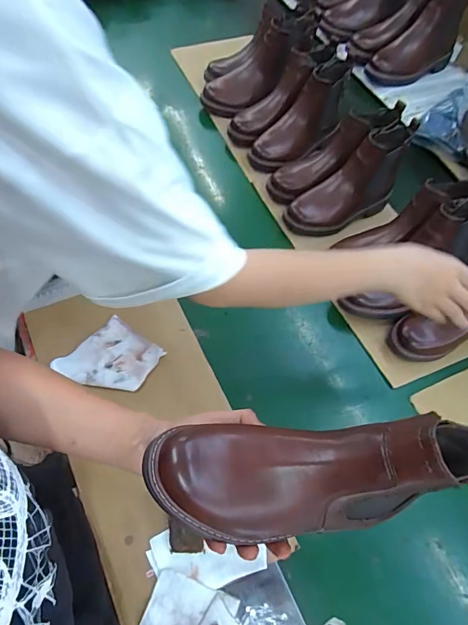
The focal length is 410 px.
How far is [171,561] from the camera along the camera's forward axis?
18.55 inches

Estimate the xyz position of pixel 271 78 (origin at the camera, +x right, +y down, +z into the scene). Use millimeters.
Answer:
(67, -491, 993)

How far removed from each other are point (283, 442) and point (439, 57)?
110.8 centimetres

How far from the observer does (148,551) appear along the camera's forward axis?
0.478m

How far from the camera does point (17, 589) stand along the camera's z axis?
0.199m

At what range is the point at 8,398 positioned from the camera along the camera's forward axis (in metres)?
0.344

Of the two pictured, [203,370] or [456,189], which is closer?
[203,370]

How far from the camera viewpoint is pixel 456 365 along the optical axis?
760 millimetres

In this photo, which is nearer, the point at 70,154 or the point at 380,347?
the point at 70,154

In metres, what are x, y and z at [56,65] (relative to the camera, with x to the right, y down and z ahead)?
(-0.133, -0.175, 0.312)

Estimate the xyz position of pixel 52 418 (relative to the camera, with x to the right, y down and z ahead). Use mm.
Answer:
(-174, 103, 354)

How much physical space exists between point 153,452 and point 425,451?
0.190 meters

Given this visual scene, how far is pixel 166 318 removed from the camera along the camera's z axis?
670mm

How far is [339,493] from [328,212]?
64.0 centimetres

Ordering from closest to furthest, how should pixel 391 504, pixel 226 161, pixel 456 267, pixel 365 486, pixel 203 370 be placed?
pixel 365 486
pixel 391 504
pixel 456 267
pixel 203 370
pixel 226 161

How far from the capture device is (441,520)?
0.614 metres

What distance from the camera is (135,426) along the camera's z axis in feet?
1.204

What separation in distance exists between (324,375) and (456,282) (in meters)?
0.253

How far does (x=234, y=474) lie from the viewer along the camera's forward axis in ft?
1.008

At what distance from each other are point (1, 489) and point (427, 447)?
0.899ft

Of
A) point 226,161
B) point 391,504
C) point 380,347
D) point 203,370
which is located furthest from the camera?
point 226,161

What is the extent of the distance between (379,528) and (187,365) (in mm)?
385
